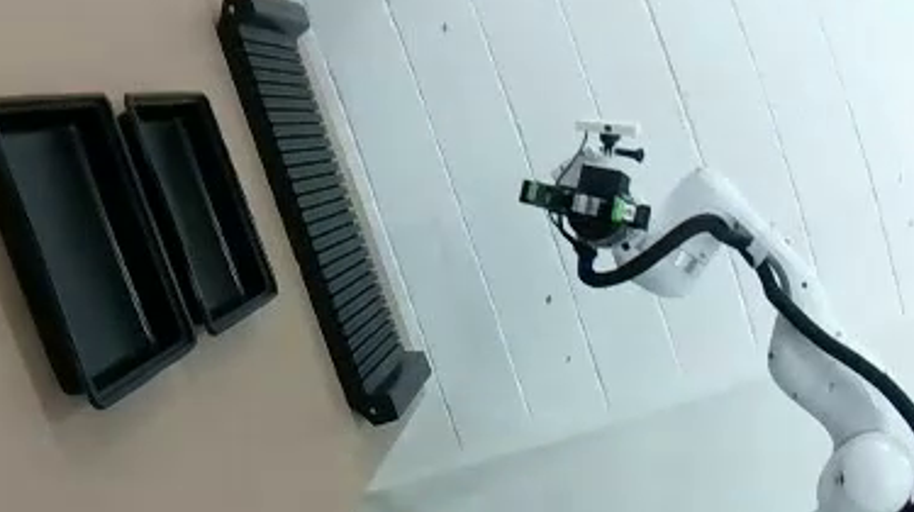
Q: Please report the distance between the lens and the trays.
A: approx. 54.6 centimetres
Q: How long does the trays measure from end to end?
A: approx. 18.8 centimetres
